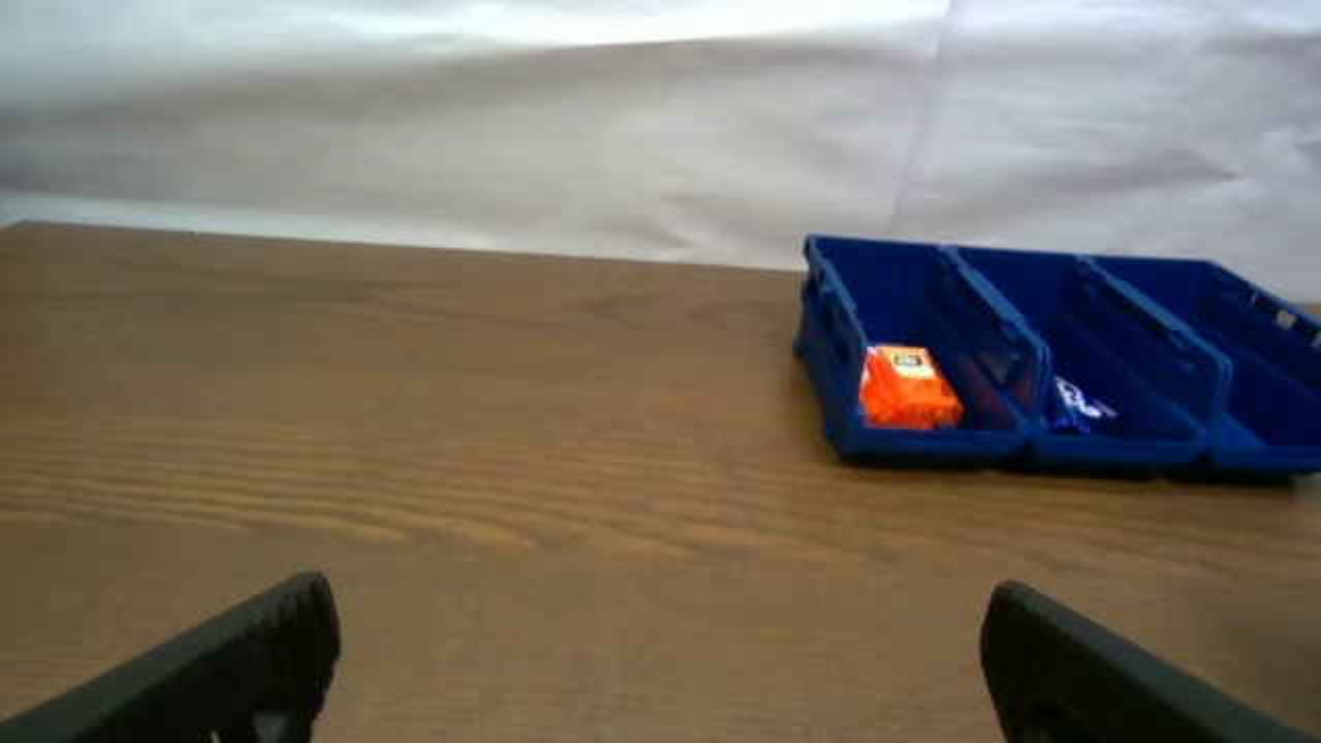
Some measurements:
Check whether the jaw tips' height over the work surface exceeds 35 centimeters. No.
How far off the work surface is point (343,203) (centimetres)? 3.7 centimeters.
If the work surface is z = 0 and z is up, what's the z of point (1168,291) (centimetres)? 6.3 centimeters.
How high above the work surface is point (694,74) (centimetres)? 16.0 centimeters.
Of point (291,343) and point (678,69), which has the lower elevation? Point (291,343).
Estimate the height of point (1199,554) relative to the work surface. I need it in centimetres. 0.0 centimeters.
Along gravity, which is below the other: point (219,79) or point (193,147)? Point (193,147).
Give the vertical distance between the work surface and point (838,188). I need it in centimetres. 8.1 centimeters.
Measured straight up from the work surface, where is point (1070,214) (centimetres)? 7.4 centimeters.
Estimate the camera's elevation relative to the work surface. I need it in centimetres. 24.2 centimeters.
